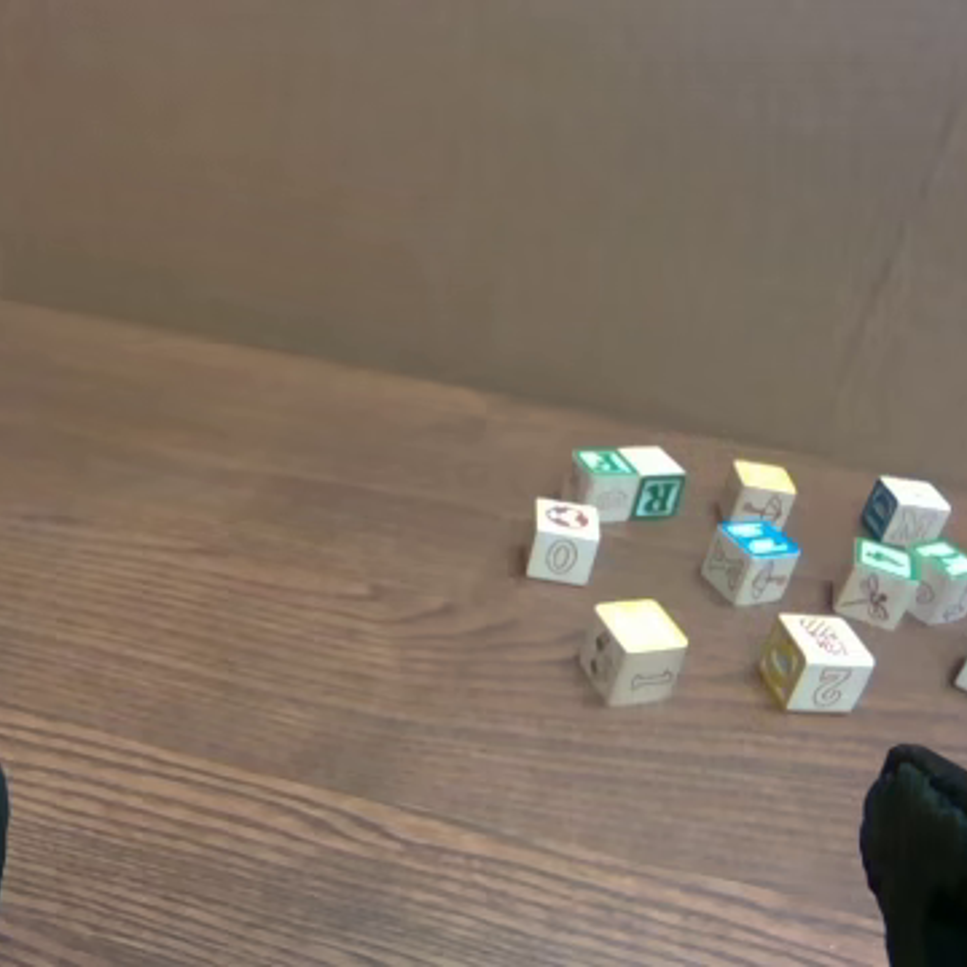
depth of the yellow cube ... 347 mm.
the yellow cube width estimate ... 42 mm.
